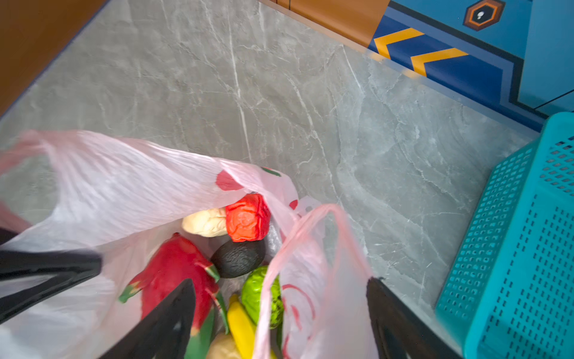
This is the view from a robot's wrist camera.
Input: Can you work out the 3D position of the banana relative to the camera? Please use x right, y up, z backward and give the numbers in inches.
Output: (-2.0, -7.6, -10.6)
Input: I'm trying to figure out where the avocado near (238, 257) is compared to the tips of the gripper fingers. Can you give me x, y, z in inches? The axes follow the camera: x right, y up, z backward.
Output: (-2.4, -2.5, -7.9)
